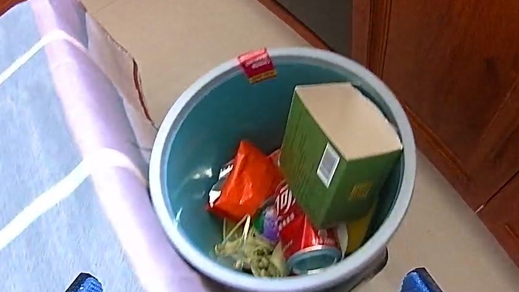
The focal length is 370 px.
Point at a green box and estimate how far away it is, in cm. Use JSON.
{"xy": [340, 149], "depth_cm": 28.2}
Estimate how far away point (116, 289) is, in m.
0.232
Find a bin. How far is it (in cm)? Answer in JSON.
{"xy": [222, 110], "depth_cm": 39.8}
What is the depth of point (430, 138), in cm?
60.8
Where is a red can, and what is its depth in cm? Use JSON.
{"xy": [310, 247], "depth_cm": 34.1}
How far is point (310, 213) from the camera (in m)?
0.346
